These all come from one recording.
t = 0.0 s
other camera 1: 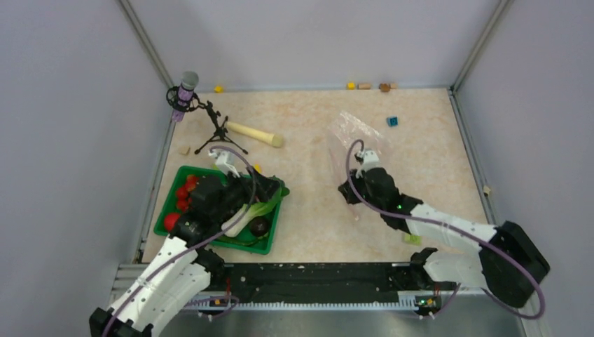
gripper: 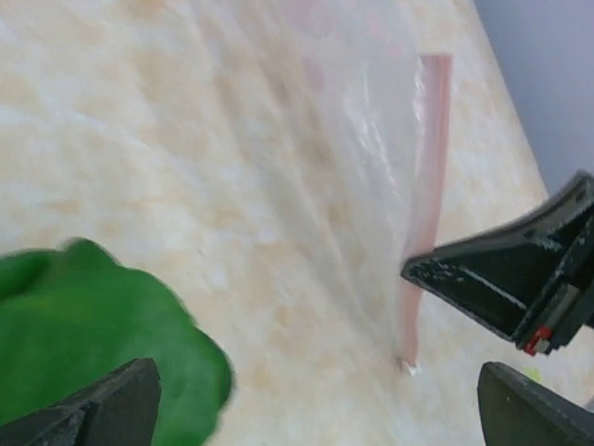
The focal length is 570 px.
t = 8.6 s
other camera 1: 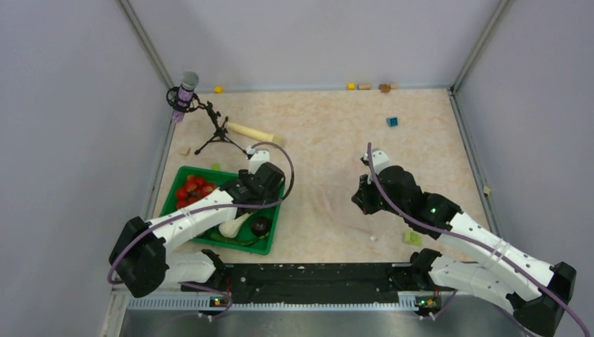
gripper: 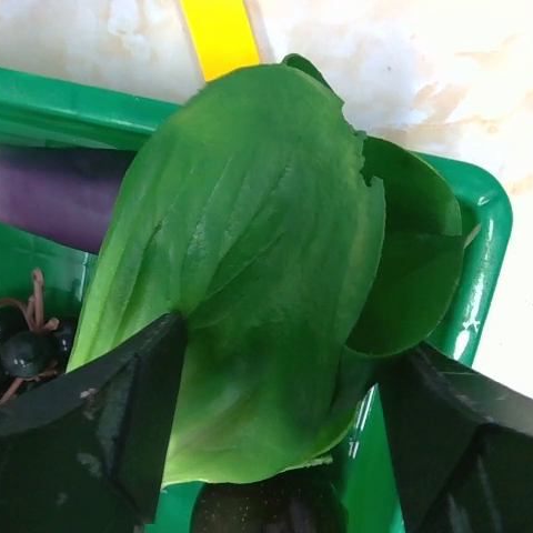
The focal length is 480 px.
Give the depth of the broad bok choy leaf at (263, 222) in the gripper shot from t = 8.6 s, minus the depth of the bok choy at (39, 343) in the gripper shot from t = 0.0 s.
-7 cm
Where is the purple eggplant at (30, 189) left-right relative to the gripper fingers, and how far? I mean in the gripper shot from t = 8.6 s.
left 9 cm
